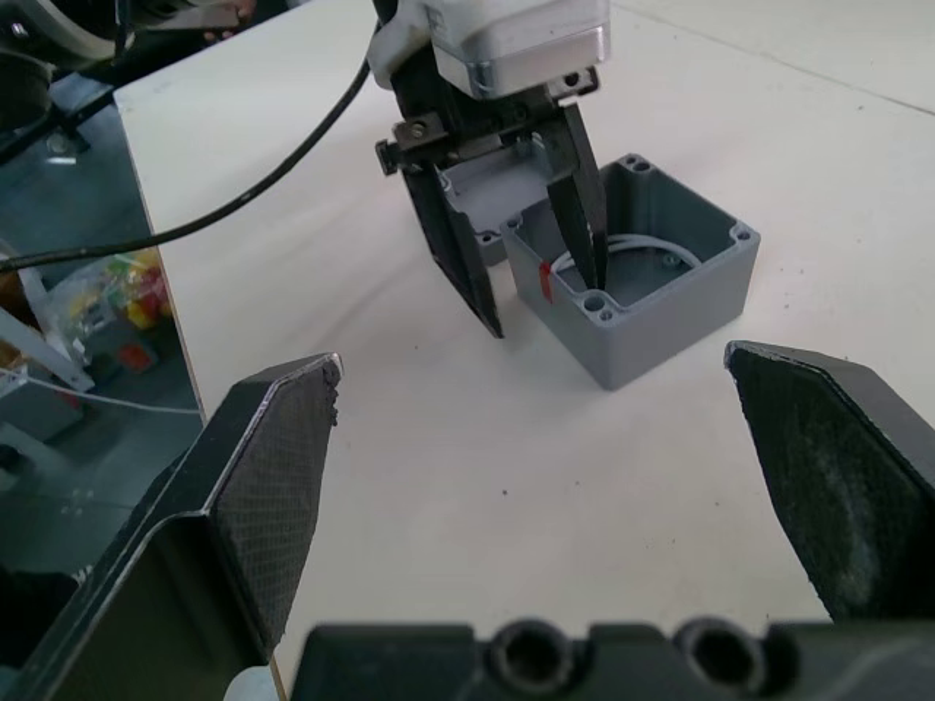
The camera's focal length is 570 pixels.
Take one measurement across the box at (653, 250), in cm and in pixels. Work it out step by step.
Actual size ~ 8.3 cm
Edge pixels: (539, 318), (721, 210)
Apparent size = sqrt((721 - 539)**2 + (318 - 210)**2) = 212 px
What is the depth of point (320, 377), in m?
0.095
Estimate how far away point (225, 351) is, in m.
0.293
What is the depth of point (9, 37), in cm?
23.9
